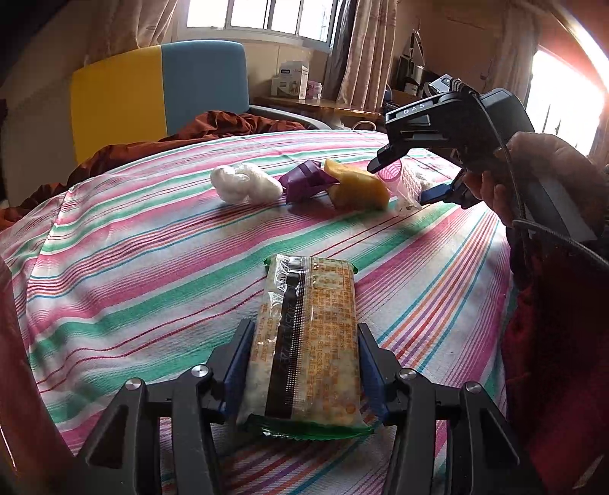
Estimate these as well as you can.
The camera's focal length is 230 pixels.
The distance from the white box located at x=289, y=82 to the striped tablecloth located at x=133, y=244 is 1283 mm.
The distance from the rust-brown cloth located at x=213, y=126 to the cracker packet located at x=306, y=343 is 607 mm.
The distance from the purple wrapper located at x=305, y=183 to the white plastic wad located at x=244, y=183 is 60 mm.
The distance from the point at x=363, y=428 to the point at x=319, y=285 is 77 mm.
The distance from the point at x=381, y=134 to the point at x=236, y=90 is 633 mm.
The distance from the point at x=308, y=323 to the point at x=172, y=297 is 86 mm.
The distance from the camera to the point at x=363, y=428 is 77 mm.
